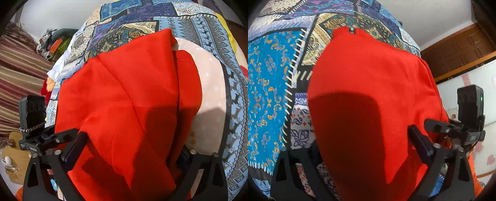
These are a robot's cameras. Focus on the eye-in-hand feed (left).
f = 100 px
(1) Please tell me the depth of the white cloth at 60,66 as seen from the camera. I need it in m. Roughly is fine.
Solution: 0.53m
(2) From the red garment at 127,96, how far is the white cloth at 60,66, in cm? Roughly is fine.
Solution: 69cm
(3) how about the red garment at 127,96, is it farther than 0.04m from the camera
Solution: yes
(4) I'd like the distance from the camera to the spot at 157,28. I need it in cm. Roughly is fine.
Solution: 14cm
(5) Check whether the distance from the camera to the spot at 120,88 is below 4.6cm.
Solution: no
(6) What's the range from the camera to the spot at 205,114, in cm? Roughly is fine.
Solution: 8cm
